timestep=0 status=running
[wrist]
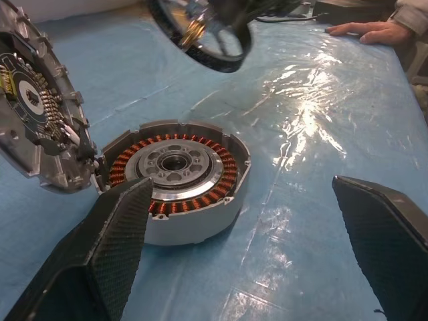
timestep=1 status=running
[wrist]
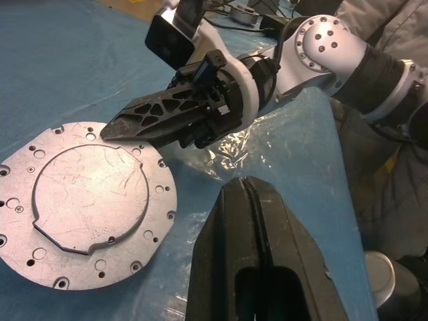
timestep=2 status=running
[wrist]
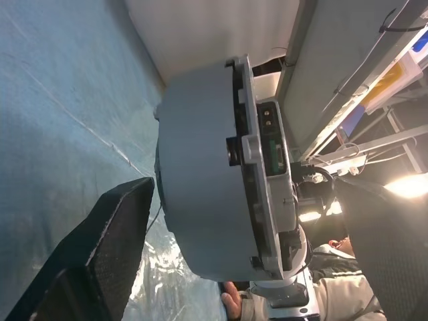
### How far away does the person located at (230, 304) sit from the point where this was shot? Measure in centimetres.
75.6 centimeters

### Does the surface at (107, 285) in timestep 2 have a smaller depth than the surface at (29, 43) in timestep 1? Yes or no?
Yes

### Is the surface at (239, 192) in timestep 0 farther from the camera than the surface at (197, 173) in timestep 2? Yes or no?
Yes

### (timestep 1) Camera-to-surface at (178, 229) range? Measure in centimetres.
18.6 centimeters

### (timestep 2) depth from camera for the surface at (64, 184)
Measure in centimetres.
15.4 centimeters

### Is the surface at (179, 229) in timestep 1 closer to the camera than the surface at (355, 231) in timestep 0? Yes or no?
No

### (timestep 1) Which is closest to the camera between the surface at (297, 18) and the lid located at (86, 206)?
The lid located at (86, 206)

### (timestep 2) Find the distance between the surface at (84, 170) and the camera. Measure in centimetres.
18.0 centimeters

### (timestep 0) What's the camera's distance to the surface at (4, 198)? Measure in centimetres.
16.7 centimeters

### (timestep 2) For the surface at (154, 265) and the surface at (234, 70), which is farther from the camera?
The surface at (154, 265)

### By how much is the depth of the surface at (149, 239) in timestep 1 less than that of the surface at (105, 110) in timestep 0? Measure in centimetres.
12.5 centimeters

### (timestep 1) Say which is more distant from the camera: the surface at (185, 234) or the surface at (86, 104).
The surface at (86, 104)

